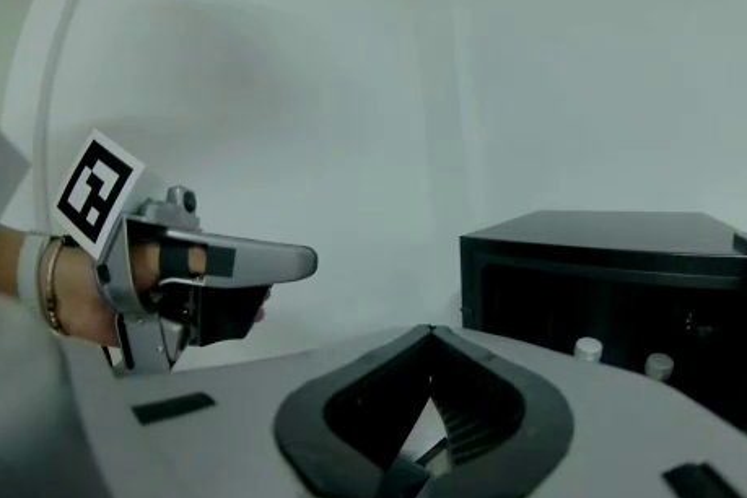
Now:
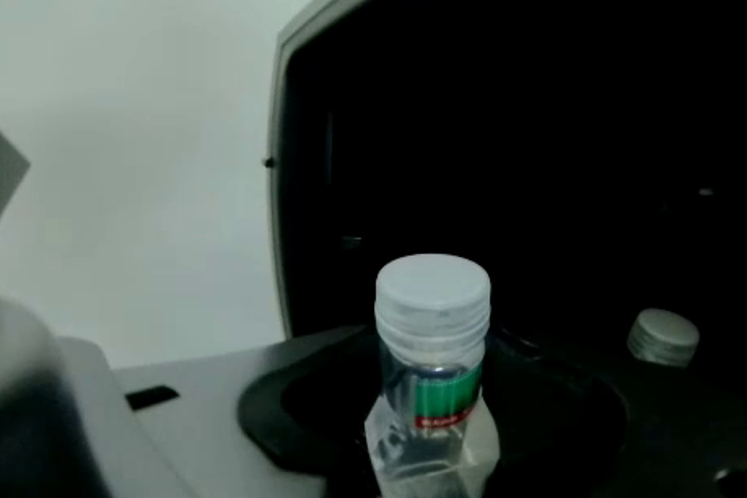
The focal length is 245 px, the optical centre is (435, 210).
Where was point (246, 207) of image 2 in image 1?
[369, 297]
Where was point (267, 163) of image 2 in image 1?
[467, 312]
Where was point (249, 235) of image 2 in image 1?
[373, 317]
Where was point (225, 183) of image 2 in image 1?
[353, 284]
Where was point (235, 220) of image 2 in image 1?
[362, 309]
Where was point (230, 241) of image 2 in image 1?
[360, 325]
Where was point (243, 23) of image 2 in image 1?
[341, 152]
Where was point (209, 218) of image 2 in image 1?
[344, 313]
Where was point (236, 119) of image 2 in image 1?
[354, 234]
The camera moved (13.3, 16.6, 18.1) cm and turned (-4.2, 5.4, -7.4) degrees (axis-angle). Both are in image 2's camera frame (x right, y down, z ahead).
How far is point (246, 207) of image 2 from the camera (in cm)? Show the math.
Same point in image 1: (369, 297)
Lens distortion: too large to triangulate
Depth by eye: about 44.0 cm
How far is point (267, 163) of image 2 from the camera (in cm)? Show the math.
Same point in image 1: (467, 312)
Lens distortion: too large to triangulate
Depth by eye: about 17.6 cm
